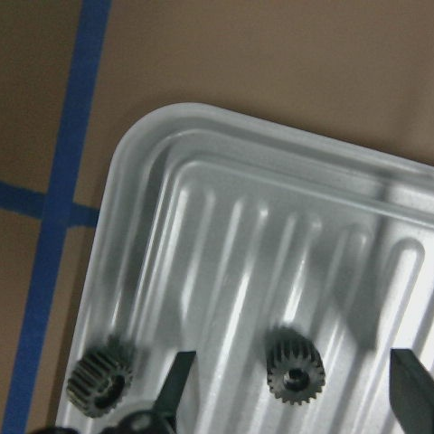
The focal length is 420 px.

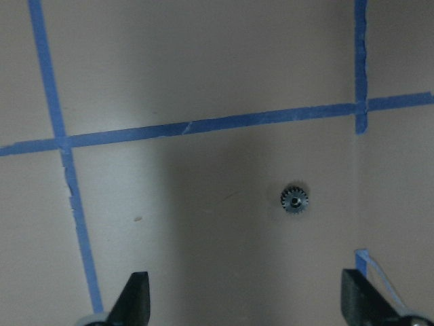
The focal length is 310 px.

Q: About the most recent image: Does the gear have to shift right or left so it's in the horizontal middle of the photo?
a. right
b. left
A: b
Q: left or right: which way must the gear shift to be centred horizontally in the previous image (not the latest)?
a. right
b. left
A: b
